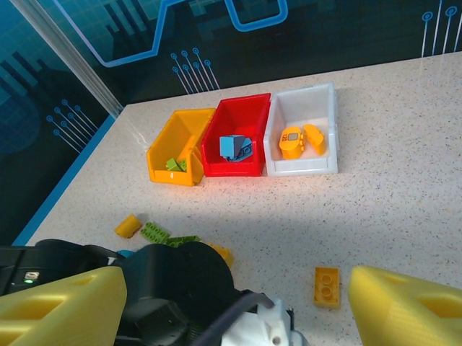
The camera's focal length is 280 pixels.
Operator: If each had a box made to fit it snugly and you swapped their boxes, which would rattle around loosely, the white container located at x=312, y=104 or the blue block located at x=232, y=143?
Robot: the blue block
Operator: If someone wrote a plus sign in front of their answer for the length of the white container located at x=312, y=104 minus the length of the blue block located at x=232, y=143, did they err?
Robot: no
